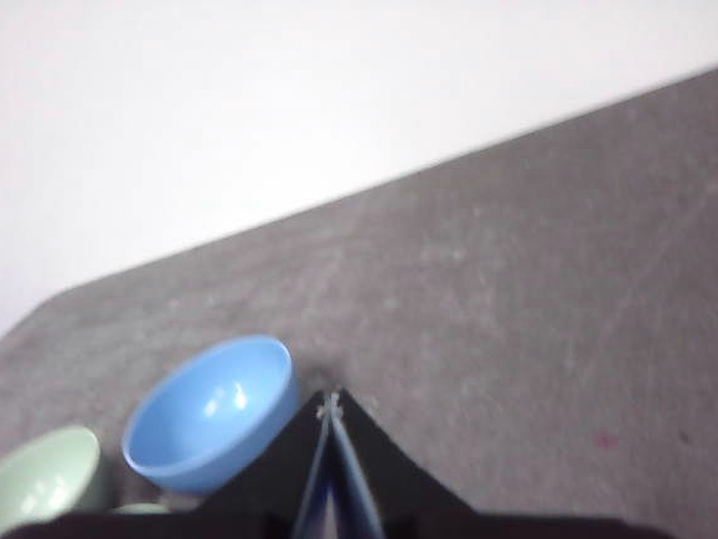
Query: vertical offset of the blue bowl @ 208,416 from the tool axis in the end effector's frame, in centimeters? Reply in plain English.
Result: Shift 18.8cm down.
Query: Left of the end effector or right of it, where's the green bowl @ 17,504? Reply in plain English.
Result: Left, judging by the image.
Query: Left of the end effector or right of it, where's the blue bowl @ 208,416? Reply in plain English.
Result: Left, judging by the image.
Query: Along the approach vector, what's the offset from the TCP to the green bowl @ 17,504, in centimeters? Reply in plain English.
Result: Approximately 25.5cm.
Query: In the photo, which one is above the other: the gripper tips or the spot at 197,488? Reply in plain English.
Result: In the photo, the gripper tips are above the spot at 197,488.
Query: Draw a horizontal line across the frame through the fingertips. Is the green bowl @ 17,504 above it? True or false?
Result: False.
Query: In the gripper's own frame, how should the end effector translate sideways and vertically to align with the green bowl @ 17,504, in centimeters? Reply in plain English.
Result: It's 25.7cm to the left and 25.5cm down.
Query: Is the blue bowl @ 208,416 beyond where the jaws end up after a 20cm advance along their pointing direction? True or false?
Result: true
